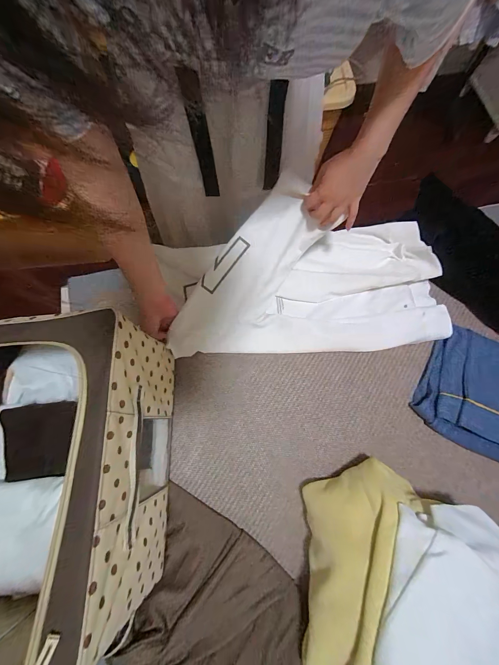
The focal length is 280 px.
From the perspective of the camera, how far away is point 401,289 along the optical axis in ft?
2.075

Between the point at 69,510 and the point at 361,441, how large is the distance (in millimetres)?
487

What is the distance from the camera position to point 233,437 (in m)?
0.544

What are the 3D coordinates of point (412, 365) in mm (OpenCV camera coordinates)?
(351, 71, 593)

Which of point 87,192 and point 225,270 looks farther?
point 225,270

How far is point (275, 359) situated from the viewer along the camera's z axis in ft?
1.952

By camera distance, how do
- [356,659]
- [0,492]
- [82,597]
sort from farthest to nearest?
[0,492] > [356,659] > [82,597]

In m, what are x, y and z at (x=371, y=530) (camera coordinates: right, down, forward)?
(0.185, 0.300, 0.418)

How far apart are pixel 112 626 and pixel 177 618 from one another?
178 millimetres

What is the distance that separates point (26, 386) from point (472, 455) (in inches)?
34.09

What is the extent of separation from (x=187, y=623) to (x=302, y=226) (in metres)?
0.708

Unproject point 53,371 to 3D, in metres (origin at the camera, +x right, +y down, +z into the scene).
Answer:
(-0.361, 0.072, 0.507)

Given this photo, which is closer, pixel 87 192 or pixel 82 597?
pixel 82 597

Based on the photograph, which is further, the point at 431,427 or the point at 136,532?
the point at 431,427

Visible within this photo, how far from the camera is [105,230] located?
18.36 inches

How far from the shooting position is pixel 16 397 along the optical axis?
495 millimetres

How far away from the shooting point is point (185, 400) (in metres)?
0.556

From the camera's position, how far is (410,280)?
602mm

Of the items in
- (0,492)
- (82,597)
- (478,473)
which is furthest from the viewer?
(478,473)

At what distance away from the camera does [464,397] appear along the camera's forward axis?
55.0cm

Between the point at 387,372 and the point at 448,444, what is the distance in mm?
176

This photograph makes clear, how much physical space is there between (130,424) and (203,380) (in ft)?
0.713

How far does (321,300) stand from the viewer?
627mm
